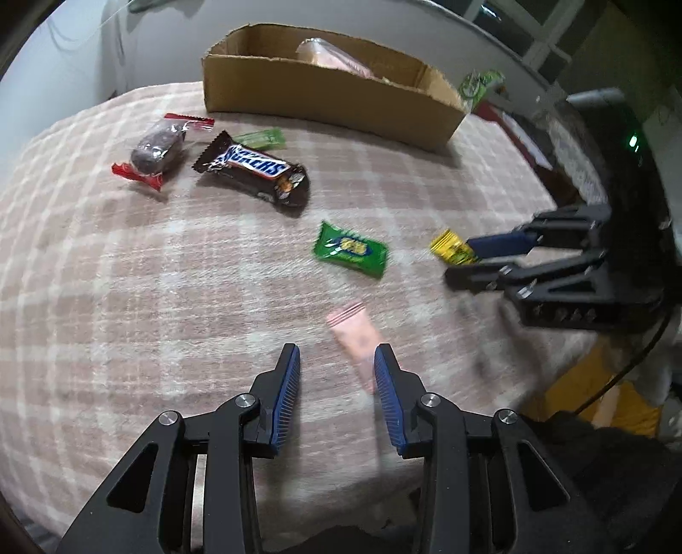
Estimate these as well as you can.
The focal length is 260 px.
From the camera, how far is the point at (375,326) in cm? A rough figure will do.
Close to 15 centimetres.
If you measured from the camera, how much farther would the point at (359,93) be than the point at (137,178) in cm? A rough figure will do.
Around 5 centimetres deeper.
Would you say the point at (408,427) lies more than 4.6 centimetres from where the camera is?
Yes
